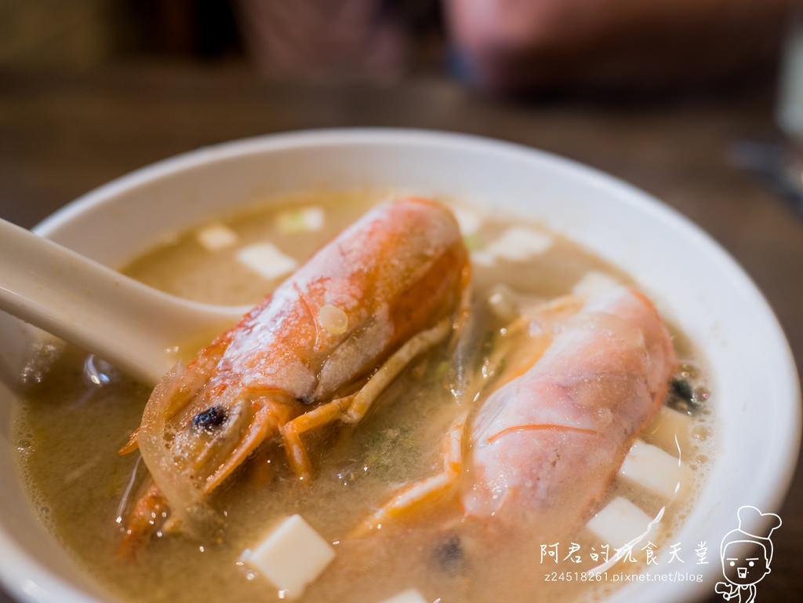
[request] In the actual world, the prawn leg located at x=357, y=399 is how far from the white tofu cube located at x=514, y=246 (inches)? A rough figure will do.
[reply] 3 in.
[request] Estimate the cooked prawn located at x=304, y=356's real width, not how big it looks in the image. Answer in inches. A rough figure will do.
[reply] 1 in.
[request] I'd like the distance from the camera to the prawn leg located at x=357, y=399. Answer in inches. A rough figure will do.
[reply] 6 in.
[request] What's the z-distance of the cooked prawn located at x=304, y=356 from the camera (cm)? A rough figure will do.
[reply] 16 cm.
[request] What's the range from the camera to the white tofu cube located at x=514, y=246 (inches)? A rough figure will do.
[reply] 9 in.
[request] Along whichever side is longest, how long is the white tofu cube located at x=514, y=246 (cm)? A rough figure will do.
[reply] 2 cm.
